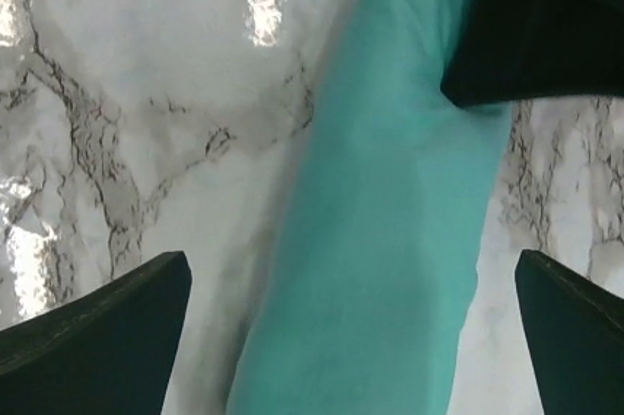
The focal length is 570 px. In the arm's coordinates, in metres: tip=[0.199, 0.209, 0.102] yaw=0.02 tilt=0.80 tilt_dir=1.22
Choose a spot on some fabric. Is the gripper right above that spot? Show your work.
Fabric: pixel (346, 369)
Where the gripper would land: (306, 229)
Error right in the picture ≈ 0.009 m
Error up in the picture ≈ -0.045 m
Picture right, in the arm's axes = (cos(yaw), sin(yaw)) = (cos(0.02), sin(0.02)) = (1.000, 0.020)
Picture up, in the arm's axes = (-sin(yaw), cos(yaw)) = (-0.020, 1.000)
Move = error right × picture right + error up × picture up = 0.009 × (1.000, 0.020) + (-0.045) × (-0.020, 1.000) = (0.010, -0.045) m
Goal = tip + move = (0.199, 0.209) + (0.010, -0.045) = (0.209, 0.164) m
Length of the move = √(0.010² + (-0.045)²) = 0.046 m
Lined up (within 0.02 m)? 0.046 ≥ 0.02, so no
